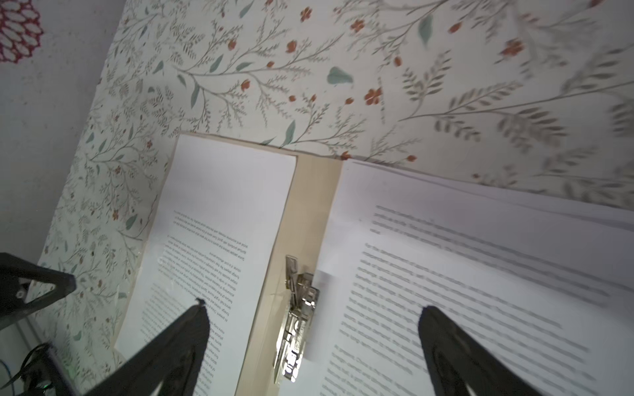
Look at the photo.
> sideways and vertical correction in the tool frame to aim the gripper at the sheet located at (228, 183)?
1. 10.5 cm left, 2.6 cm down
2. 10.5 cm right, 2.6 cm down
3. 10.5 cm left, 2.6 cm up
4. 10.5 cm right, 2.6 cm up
1
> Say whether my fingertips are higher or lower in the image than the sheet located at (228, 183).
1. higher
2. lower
2
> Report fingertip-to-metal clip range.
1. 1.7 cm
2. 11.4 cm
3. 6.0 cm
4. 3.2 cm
2
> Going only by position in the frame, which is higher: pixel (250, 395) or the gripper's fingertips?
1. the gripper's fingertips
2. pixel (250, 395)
1
